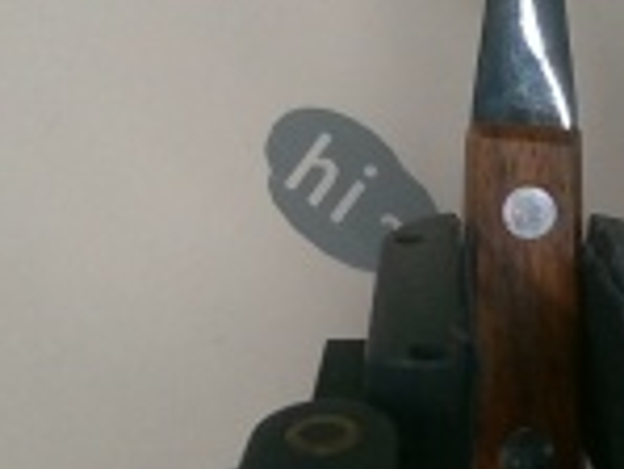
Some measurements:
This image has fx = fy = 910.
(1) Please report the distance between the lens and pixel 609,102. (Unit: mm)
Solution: Looks like 130mm.
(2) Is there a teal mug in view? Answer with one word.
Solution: No
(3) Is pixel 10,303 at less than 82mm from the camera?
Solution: Nope
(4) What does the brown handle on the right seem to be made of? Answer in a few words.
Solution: Dark brown wood
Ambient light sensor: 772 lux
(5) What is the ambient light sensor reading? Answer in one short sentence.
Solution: The ambient light sensor reads 772 lux.
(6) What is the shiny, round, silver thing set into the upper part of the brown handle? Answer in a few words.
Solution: A metal rivet
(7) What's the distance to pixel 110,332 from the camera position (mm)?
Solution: Roughly 143mm.
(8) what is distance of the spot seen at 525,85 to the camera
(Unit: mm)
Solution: Close to 94mm.
